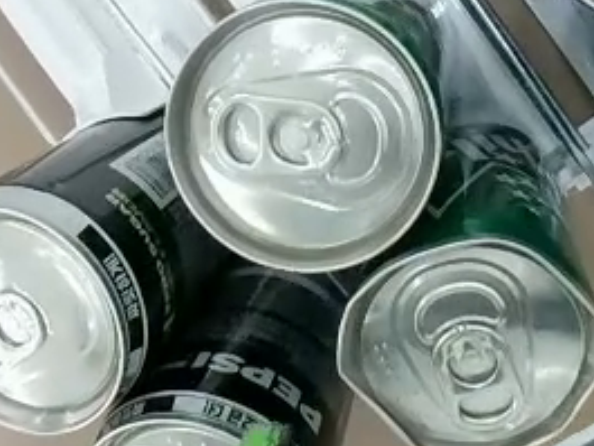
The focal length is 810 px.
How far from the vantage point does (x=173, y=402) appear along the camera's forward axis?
0.563ft

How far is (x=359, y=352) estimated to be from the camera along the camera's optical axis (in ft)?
0.52

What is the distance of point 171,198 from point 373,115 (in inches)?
2.71

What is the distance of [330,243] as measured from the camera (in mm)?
150

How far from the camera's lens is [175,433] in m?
0.17

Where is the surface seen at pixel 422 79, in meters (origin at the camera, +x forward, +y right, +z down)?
(0.138, 0.021, -0.025)

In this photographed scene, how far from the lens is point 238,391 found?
17.7 centimetres

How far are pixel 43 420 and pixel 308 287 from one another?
0.09m

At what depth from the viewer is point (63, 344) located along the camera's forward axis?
6.49 inches

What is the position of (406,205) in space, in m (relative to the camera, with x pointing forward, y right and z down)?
(0.145, 0.020, -0.003)

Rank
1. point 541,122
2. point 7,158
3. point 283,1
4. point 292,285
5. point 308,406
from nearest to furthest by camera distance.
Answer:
point 283,1, point 308,406, point 292,285, point 541,122, point 7,158

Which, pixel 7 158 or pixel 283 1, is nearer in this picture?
pixel 283 1

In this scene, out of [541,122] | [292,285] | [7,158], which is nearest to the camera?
[292,285]

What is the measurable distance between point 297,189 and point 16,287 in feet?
0.21

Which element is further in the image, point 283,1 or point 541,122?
point 541,122

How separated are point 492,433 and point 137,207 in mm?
91

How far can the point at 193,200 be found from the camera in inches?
6.06

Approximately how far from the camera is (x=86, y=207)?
0.17m

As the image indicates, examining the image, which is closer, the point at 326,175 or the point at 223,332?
the point at 326,175

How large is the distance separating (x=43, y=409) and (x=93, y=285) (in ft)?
0.11

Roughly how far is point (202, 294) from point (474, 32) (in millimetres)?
127

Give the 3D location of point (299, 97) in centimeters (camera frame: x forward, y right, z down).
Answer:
(14.3, 0.0, -2.2)

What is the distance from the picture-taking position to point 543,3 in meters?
0.25
